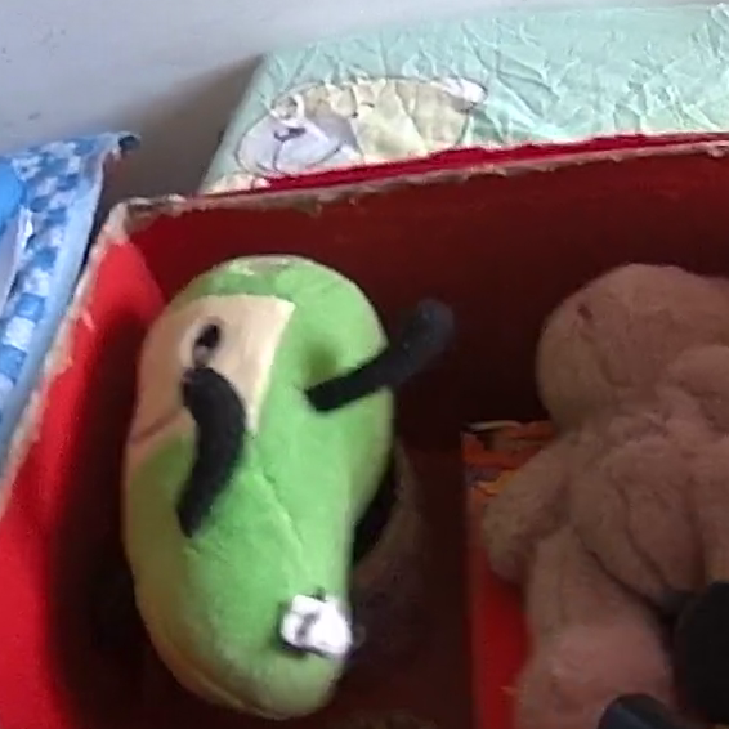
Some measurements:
Input: To move the brown plush bear away from the middle of the image, do I slide it right or left?
Output: Right
Input: If the red cardboard box located at 70,518 gets towed away from the middle of the image, which side goes last, left or right?
Output: Right
Input: Split the photo with one vertical cut so the brown plush bear and the green plush land in different parts: is the brown plush bear in the left or right part?
Output: Right
